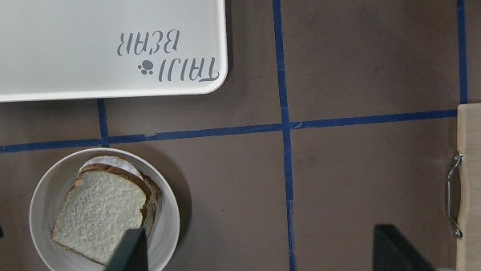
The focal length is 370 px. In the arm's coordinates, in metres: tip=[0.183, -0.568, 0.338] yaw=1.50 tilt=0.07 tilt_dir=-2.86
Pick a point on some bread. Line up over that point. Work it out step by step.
Bread: at (110, 200)
Going straight down, the gripper lands at: (246, 136)
Error right in the image ≈ -0.173 m
Error up in the image ≈ -0.073 m
Image right, in the arm's axes = (cos(yaw), sin(yaw)) = (cos(1.50), sin(1.50)) = (0.071, 0.997)
Image up, in the arm's axes = (-sin(yaw), cos(yaw)) = (-0.997, 0.071)
Move = error right · image right + error up · image up = -0.173 · (0.071, 0.997) + (-0.073) · (-0.997, 0.071) = (0.060, -0.178) m
Target = tip + move = (0.183, -0.568) + (0.060, -0.178) = (0.243, -0.746) m
Length of the move = √(0.060² + (-0.178)²) = 0.188 m
Lined up to begin with (within 0.02 m)? 0.188 ≥ 0.02, so no
